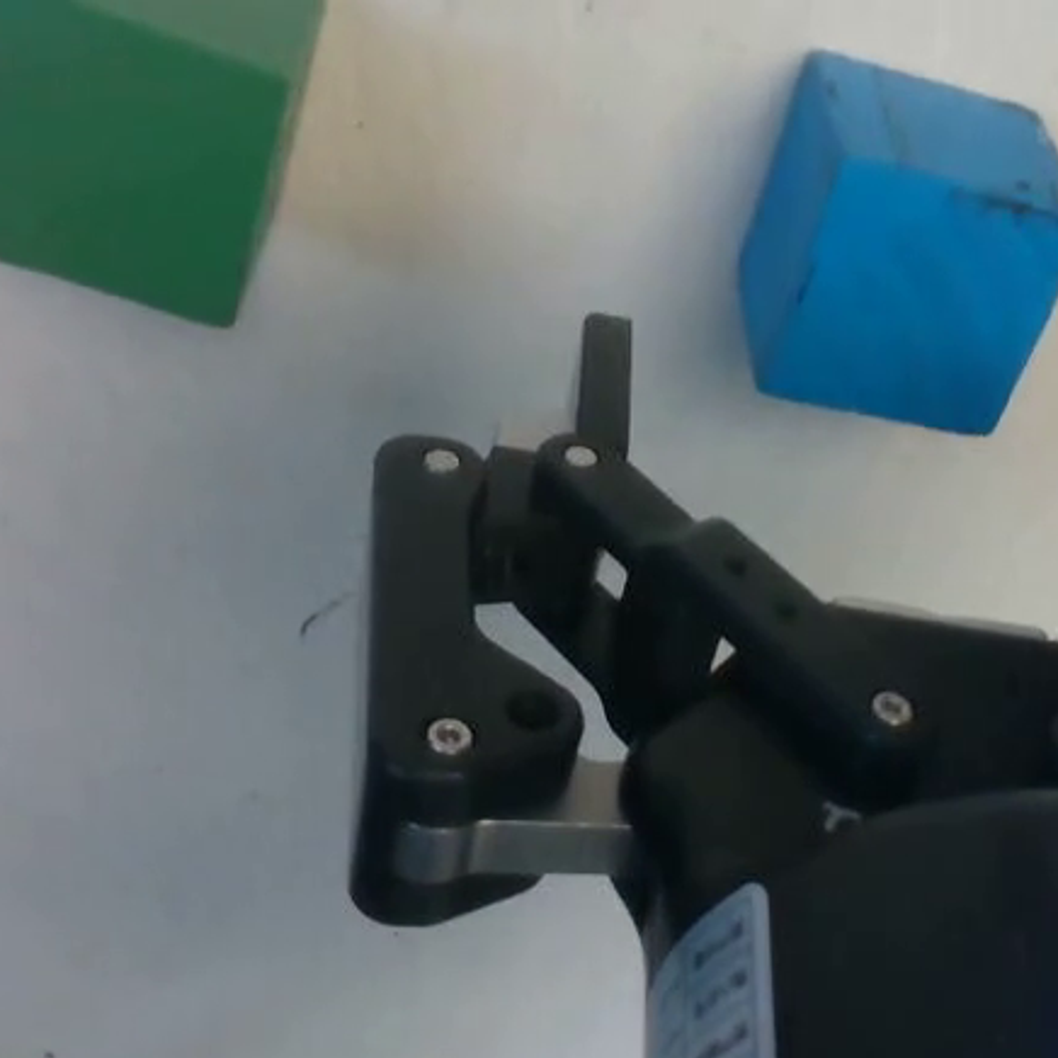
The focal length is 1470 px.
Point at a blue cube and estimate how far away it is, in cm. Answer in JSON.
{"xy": [908, 241], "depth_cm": 26.5}
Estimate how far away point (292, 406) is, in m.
0.339
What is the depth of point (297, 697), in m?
0.395
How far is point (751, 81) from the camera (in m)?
0.297
